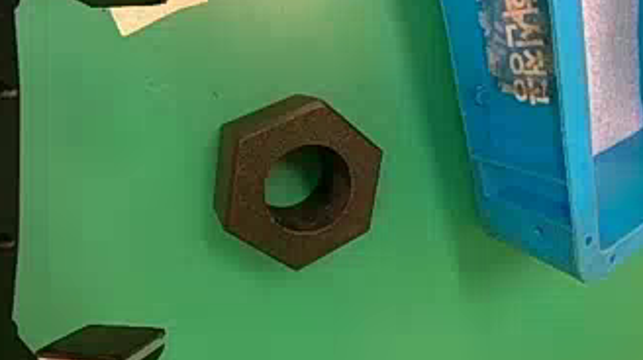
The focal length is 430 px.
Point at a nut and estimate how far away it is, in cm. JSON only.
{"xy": [251, 167], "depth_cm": 21.7}
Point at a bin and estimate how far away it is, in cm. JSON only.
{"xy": [573, 122], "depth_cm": 24.0}
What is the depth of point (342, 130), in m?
0.24
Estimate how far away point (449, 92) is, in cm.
32.3
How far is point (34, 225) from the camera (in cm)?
22.3
